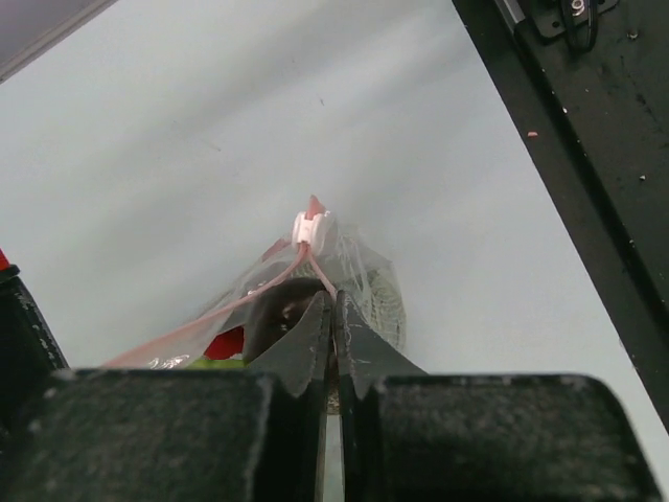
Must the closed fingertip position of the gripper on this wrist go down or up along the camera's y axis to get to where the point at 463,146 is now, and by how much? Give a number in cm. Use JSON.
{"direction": "up", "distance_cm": 11.7}

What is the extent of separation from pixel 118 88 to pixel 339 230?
1.165 ft

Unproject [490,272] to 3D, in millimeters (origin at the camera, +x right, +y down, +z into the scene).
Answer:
(144, 22, 381)

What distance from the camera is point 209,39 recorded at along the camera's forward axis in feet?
1.607

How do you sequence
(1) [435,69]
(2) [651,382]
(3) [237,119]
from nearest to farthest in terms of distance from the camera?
(2) [651,382]
(1) [435,69]
(3) [237,119]

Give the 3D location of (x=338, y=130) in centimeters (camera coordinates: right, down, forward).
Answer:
(0.2, -12.6, 43.4)

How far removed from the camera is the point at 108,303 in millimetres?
500

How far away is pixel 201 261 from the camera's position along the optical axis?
46.4 cm

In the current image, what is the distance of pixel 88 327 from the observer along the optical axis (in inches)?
19.94

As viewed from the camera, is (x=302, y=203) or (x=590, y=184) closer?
(x=590, y=184)

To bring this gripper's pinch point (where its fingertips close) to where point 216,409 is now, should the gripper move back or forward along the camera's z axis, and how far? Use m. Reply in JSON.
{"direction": "back", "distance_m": 0.116}

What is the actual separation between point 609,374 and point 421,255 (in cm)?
19.2

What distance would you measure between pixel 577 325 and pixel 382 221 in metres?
0.201

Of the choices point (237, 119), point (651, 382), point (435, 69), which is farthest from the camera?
point (237, 119)

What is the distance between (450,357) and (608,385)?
13.4cm

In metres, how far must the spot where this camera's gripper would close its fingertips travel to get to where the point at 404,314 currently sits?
0.261

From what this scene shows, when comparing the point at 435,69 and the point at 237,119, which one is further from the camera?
the point at 237,119

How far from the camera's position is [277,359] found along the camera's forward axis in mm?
86

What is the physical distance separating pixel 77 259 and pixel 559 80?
0.583 m

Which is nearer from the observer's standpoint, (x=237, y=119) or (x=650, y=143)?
(x=650, y=143)

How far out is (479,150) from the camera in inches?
15.53

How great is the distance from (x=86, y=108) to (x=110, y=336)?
0.984ft

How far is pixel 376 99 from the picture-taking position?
1.398 feet

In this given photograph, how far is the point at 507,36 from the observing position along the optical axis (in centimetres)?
40.5

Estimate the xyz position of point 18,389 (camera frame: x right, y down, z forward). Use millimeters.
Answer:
(-105, 47, 134)

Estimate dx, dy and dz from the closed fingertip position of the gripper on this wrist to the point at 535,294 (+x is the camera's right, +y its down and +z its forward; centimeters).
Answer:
(18.3, 2.4, 22.0)

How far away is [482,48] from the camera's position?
0.407 metres
